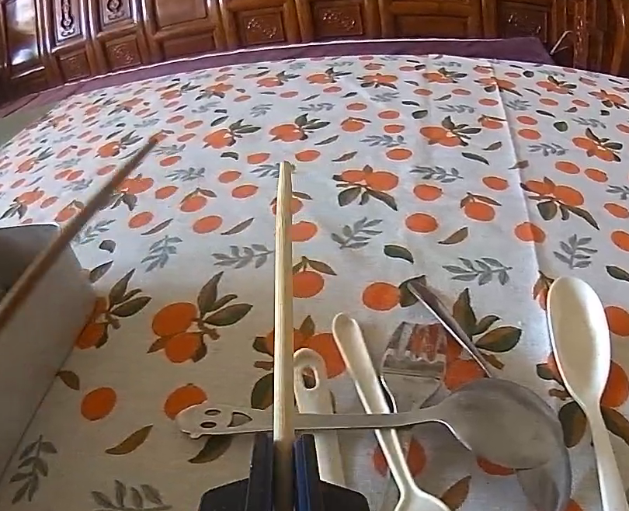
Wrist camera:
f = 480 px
**Less than 31 centimeters between the lens and the point at (x=335, y=140)?
A) No
B) Yes**
A)

**What margin of depth does the point at (x=618, y=23) have over the point at (x=310, y=154)?
A) 17 centimeters
B) 11 centimeters**
A)

**Are the camera and the point at (x=136, y=71) more than 320 centimeters apart?
A) Yes
B) No**
B)

**Estimate the distance from the camera to the point at (x=384, y=503).
A) 28 centimeters
B) 16 centimeters**
B)

**How far is the point at (x=142, y=488) from me, looking through this camera?
A) 18 centimeters
B) 10 centimeters**
A)

**Looking at this photo, what's the depth of the point at (x=131, y=18)?
A) 54 centimeters
B) 134 centimeters
C) 35 centimeters
D) 85 centimeters**
B)

